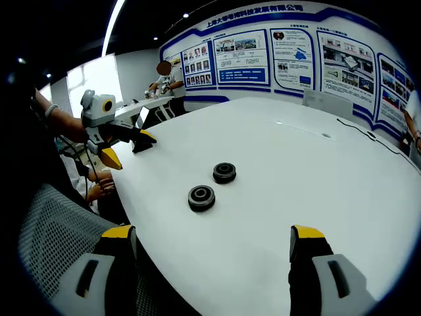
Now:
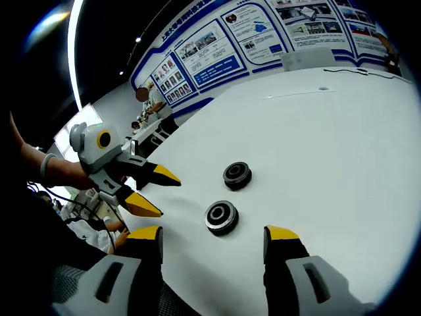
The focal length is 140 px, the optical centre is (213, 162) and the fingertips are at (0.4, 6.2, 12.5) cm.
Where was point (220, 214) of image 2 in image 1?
[202, 194]
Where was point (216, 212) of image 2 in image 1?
[199, 192]
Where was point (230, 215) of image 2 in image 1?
[209, 198]
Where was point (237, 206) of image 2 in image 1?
[216, 194]
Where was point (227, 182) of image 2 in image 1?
[215, 175]
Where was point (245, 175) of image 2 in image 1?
[231, 174]
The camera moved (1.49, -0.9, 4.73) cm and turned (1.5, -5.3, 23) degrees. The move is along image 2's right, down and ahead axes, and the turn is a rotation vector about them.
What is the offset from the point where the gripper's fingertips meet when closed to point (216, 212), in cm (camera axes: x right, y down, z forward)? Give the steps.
In image 1: (199, 192)
Lens distortion: too large to triangulate
Estimated depth ≈ 16.5 cm
Right of the camera ≈ 0.4 cm
Down from the camera ≈ 6.2 cm
Offset = (right, down, depth) − fingertips = (0.4, 6.2, 16.5) − (0.4, 6.2, 12.5) = (0.0, 0.0, 4.0) cm
Would the fingertips close on that exact spot? no
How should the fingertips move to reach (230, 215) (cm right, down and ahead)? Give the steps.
In image 1: (209, 198)
Lens distortion: too large to triangulate
Estimated depth ≈ 15.1 cm
Right of the camera ≈ 2.0 cm
Down from the camera ≈ 6.1 cm
Offset = (right, down, depth) − fingertips = (2.0, 6.1, 15.1) − (0.4, 6.2, 12.5) = (1.6, -0.1, 2.6) cm
Would the fingertips close on that exact spot? no
